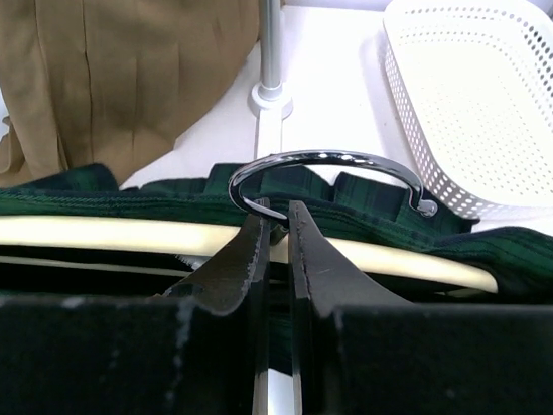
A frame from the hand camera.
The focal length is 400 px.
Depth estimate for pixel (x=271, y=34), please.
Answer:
Approx. 41.7 centimeters
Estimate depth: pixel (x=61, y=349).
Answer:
Approx. 3.3 centimeters
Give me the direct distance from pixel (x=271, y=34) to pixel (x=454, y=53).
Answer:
Approx. 33.2 centimeters
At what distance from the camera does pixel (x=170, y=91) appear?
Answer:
Approx. 37.5 centimeters
